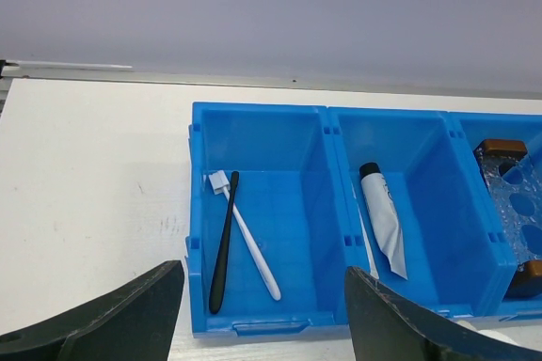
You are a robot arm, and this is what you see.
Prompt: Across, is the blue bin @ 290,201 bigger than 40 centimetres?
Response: No.

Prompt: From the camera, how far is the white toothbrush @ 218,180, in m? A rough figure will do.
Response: ~0.46 metres.

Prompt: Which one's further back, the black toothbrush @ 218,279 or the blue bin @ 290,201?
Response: The blue bin.

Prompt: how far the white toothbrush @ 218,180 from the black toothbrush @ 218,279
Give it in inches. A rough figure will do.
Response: ~5 inches.

